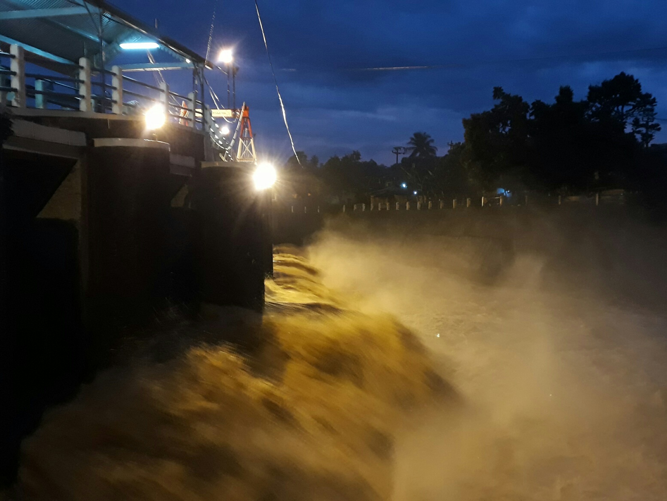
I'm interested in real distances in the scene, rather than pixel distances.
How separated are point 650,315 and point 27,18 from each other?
20243mm

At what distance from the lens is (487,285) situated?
23.9 meters

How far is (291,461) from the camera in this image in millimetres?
6808

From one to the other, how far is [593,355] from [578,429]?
17.8 ft

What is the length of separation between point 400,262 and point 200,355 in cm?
2117

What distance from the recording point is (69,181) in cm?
732

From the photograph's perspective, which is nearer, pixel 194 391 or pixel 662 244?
pixel 194 391

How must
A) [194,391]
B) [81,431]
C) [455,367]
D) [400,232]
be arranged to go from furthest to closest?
[400,232] → [455,367] → [194,391] → [81,431]

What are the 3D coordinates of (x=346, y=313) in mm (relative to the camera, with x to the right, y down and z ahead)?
(321, 1587, 13856)

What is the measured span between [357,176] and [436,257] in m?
48.9

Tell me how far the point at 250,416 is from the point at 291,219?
27.2 m

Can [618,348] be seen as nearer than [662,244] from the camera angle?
Yes

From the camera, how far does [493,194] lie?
4087 centimetres

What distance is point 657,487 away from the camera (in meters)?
8.23

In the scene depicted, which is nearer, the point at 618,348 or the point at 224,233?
the point at 224,233

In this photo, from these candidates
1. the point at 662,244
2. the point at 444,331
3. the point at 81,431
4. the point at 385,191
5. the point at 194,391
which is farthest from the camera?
the point at 385,191

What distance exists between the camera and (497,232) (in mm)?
26853

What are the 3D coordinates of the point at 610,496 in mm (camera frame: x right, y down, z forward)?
(4046, 3590, 7971)

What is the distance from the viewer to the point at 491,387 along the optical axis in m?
12.4

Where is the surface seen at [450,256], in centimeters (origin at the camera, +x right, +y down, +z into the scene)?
(573, 29, 2682)

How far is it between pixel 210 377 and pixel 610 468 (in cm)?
645

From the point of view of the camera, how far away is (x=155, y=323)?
27.3 ft

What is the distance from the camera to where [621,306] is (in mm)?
20268
